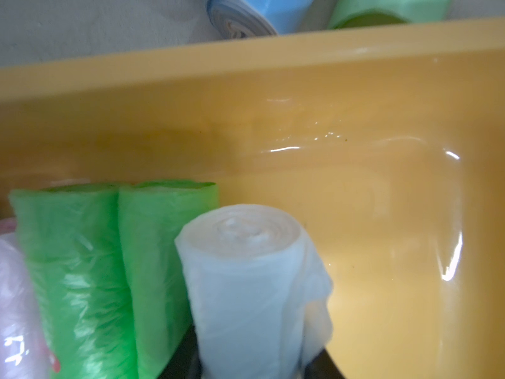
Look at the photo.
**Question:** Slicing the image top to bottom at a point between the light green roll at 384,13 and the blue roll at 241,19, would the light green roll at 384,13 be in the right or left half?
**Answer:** right

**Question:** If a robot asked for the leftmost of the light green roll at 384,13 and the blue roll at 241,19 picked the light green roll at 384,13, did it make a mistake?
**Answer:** yes

